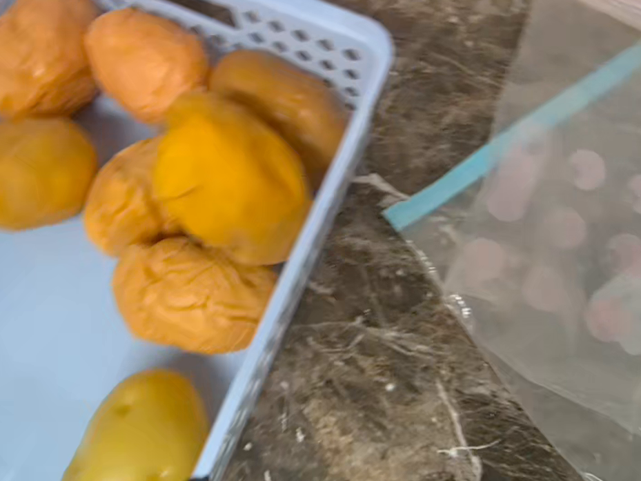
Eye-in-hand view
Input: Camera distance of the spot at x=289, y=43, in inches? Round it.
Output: 10 in
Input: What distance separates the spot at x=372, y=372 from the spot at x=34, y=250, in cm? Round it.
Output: 22 cm
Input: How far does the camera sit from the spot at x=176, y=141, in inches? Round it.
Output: 8 in
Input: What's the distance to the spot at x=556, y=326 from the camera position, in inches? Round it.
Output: 10 in
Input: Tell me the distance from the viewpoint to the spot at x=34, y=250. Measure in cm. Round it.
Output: 30 cm
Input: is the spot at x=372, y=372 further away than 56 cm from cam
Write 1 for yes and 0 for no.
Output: 0
